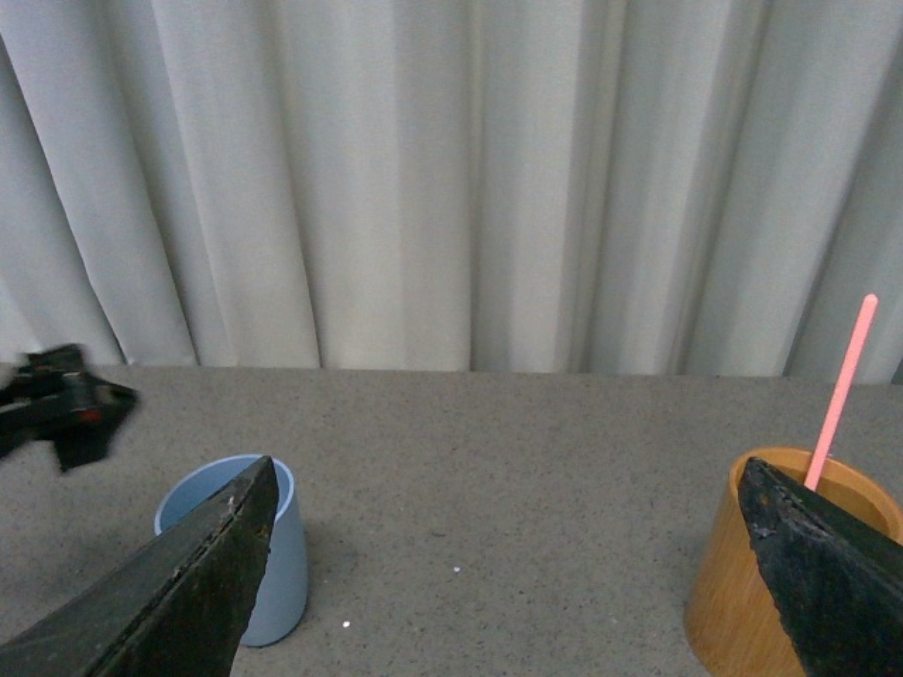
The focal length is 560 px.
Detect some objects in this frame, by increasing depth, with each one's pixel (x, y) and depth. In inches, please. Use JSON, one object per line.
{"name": "pink straw", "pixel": [869, 305], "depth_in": 12.0}
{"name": "blue cup", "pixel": [282, 591], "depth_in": 13.4}
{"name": "gray curtain", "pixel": [613, 186], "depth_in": 22.6}

